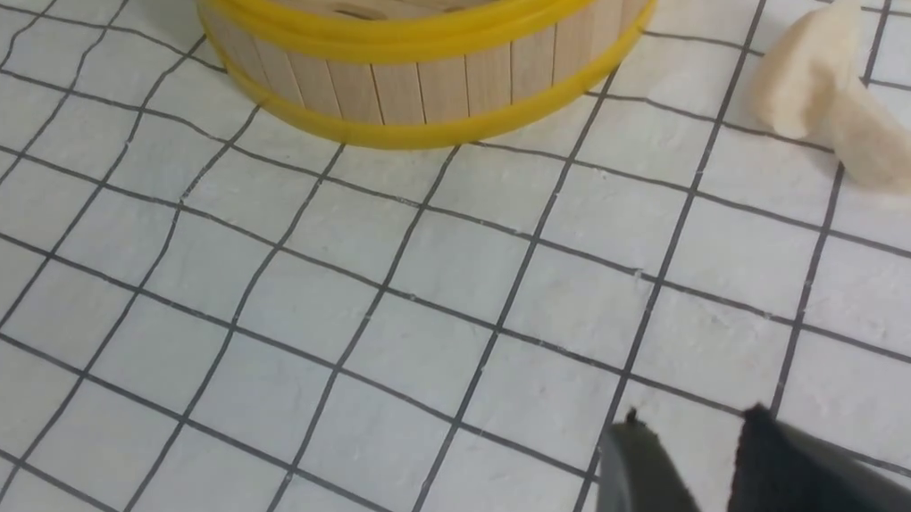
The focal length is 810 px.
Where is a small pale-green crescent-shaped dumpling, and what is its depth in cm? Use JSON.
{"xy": [806, 63], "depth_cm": 31.6}
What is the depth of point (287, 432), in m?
0.297
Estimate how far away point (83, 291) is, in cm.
34.2
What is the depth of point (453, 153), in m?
0.346
